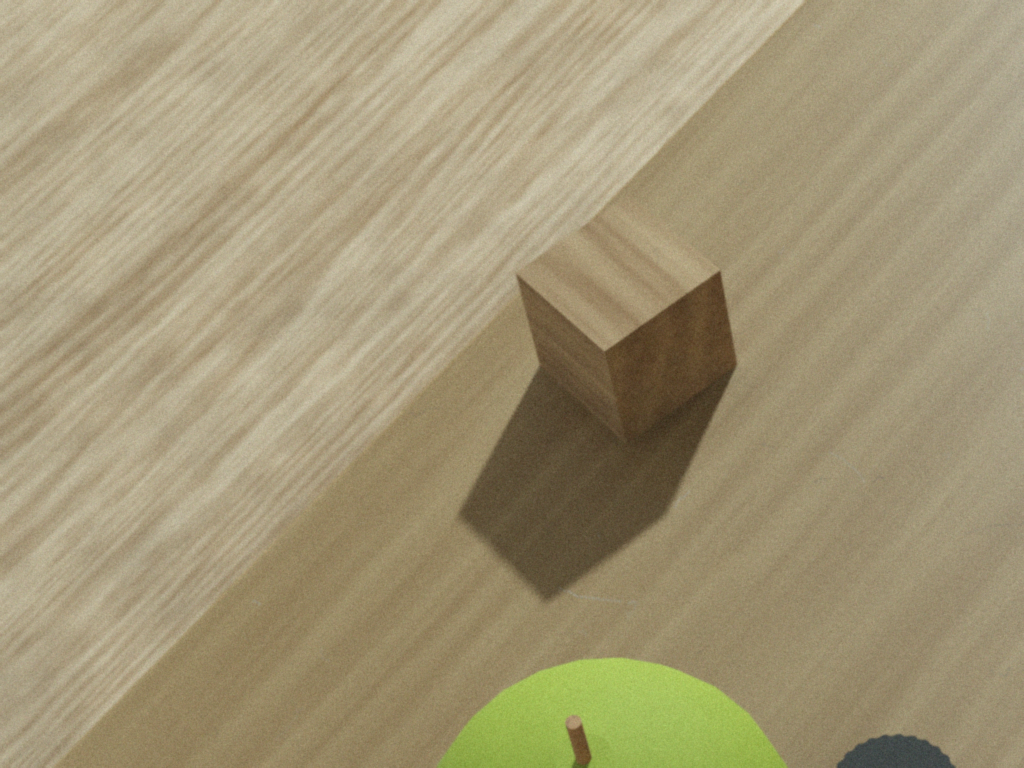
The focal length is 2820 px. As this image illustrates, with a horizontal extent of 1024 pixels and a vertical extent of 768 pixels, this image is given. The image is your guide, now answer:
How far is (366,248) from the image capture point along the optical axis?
1.71 meters

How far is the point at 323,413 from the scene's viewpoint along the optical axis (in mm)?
1629

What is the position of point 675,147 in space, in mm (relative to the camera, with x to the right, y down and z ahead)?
(34, -50, 590)

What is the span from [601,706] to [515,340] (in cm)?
14.0

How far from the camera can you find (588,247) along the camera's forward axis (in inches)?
21.19

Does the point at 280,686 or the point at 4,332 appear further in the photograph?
the point at 4,332

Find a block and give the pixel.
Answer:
(628,318)

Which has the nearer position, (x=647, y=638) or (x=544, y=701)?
(x=544, y=701)

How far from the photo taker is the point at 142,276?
172.6cm

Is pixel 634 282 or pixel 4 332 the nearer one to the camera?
pixel 634 282

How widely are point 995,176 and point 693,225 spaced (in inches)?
2.43

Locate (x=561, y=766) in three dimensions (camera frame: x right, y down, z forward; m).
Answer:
(0.008, 0.058, 0.430)

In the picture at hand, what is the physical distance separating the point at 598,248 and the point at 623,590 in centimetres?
6.6

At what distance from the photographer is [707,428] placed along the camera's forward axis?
0.54 metres

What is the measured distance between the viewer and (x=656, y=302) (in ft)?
1.73

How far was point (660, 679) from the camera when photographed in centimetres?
44.4

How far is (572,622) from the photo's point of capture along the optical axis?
51.8 cm
